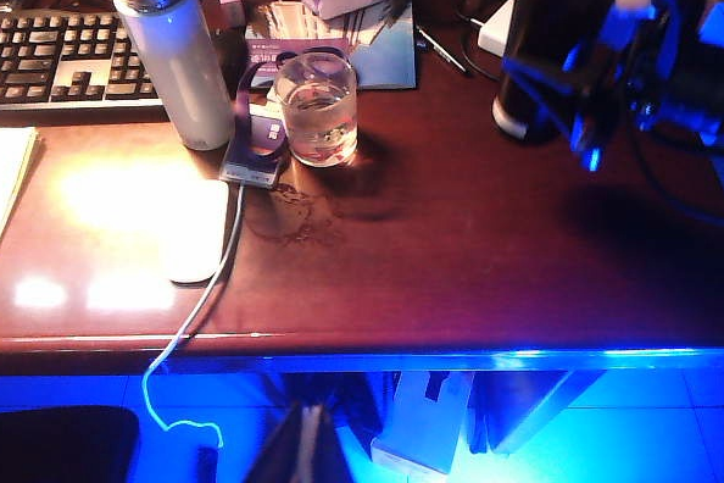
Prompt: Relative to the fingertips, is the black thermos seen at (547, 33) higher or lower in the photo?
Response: higher

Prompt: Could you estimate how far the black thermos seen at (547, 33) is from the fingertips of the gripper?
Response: about 37.0 cm

